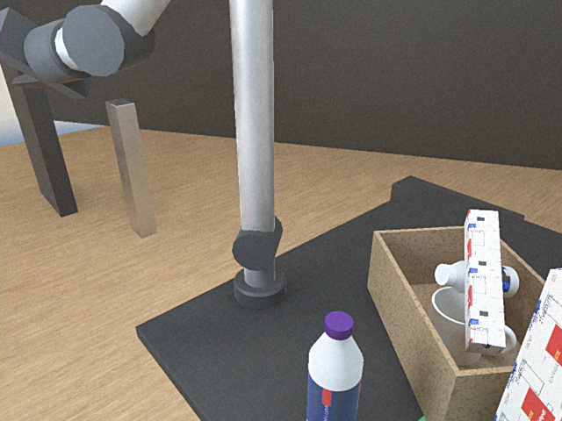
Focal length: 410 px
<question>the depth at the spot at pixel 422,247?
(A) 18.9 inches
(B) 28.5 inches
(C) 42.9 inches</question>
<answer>B</answer>
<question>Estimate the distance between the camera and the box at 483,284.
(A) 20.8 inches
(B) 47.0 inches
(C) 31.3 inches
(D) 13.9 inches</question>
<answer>A</answer>
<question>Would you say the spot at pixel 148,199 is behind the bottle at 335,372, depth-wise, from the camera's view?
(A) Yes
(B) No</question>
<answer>A</answer>
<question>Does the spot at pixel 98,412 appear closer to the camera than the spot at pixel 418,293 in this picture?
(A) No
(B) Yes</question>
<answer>A</answer>
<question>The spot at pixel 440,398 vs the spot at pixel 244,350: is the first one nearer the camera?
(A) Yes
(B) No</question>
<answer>A</answer>
